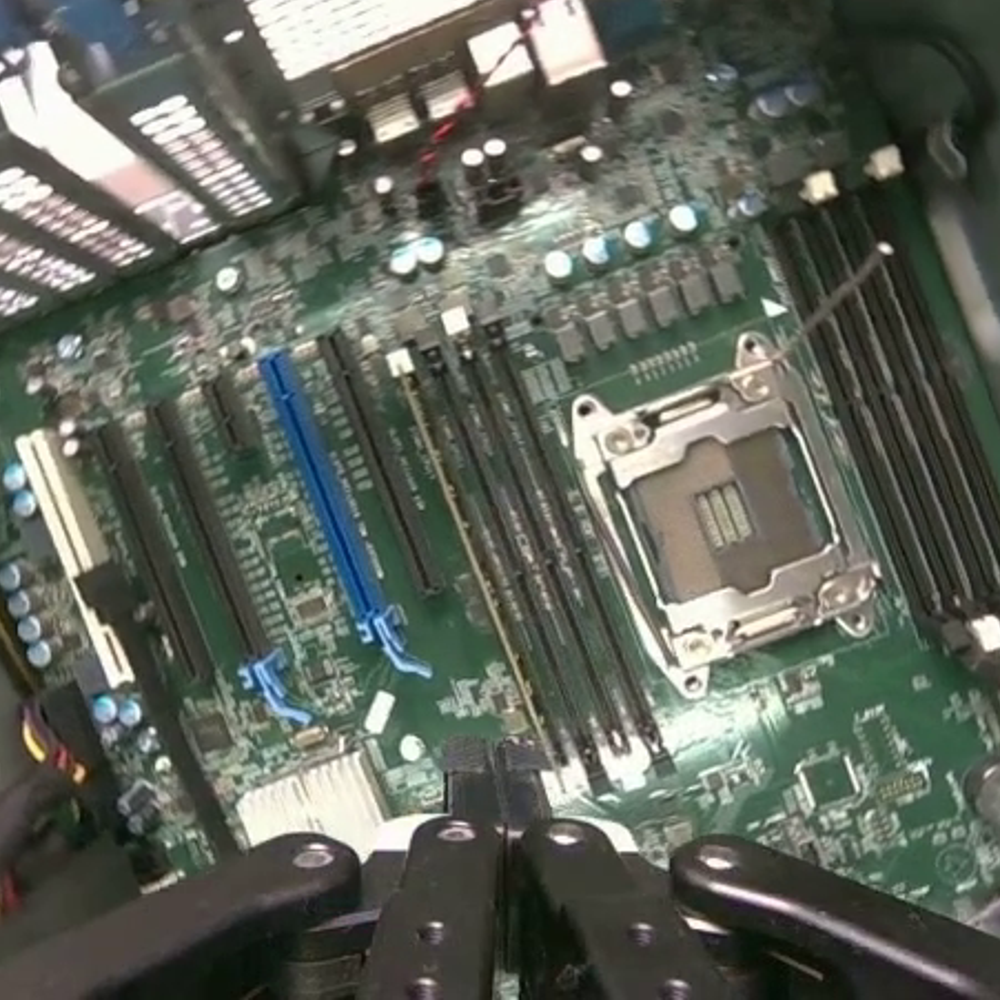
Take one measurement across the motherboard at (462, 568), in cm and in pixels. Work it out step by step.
Physical span ≈ 30.7 cm
Edges: (91, 704), (980, 379)
Apparent span = √((980 − 91)² + (704 − 379)²) = 947 px
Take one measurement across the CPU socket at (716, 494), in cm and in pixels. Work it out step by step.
Physical span ≈ 8.4 cm
Edges: (678, 393), (772, 642)
Apparent span = √((772 − 678)² + (642 − 393)²) = 266 px
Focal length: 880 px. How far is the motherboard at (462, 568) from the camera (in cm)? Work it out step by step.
Depth = focal length × physical span / apparent span = 880 × 30.7 / 947 = 28.5 cm
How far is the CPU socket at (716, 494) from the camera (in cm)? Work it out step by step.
Depth = focal length × physical span / apparent span = 880 × 8.4 / 266 = 27.8 cm
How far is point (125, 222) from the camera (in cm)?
24.6
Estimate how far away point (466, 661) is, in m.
0.287
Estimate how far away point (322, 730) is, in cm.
29.0
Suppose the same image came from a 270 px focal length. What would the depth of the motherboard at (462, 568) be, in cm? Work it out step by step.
Depth = focal length × physical span / apparent span = 270 × 30.7 / 947 = 8.8 cm
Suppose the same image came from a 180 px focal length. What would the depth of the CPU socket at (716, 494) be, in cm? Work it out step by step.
Depth = focal length × physical span / apparent span = 180 × 8.4 / 266 = 5.7 cm
